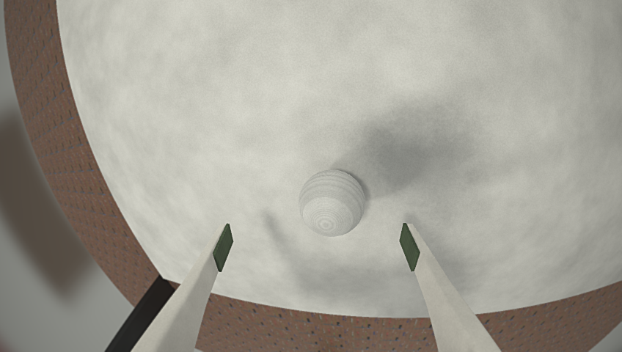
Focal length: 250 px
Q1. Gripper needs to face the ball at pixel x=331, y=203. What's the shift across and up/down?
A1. Right by 0.8 cm and up by 2.0 cm

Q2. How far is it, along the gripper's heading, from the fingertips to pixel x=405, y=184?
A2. 3.1 cm

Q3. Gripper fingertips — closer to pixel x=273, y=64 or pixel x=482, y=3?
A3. Pixel x=273, y=64

